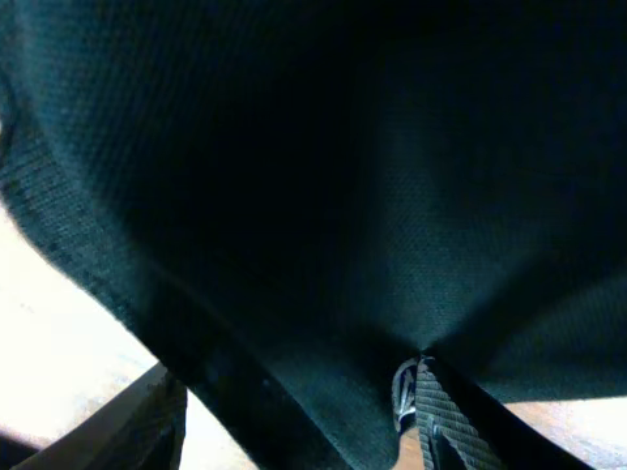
Prompt: For a student exercise: find the displacement, in the gripper frame, from the fingertips to the black garment at <349, 184>. No need to be exact. Say it as you would aloud.
Response: Right: one centimetre; up: five centimetres; back: zero centimetres.

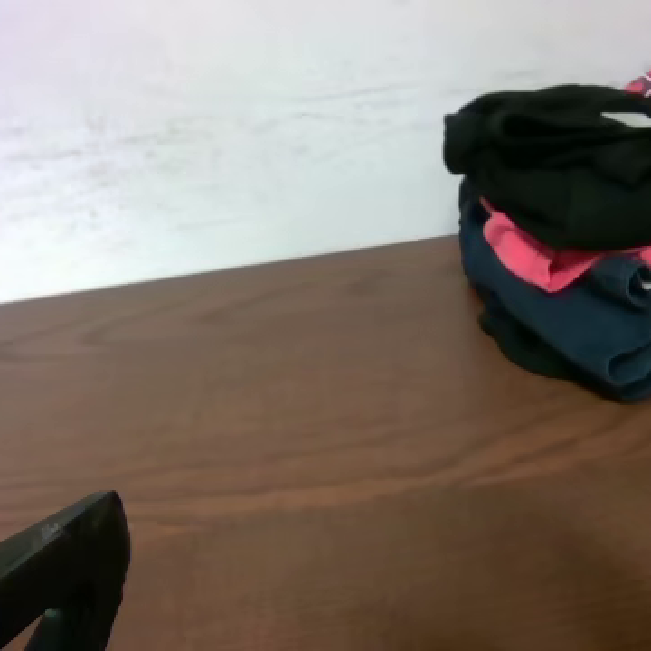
Prompt: For a student exercise: find the displacement, in the gripper frame, from the fingertips to the black garment at <608, 187>. No need to be exact. Say it as you would aloud.
Response: Right: eleven centimetres; up: zero centimetres; forward: twenty-seven centimetres.

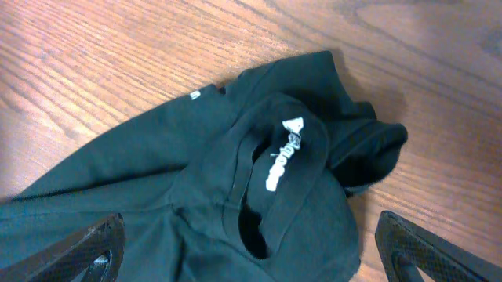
Prompt: For a student exercise: find the displacement, in the gripper frame, from the fingertips to the small white logo at <293, 124>. No need to be exact. Say it as you would aloud.
Response: Right: three centimetres; up: zero centimetres; forward: ten centimetres.

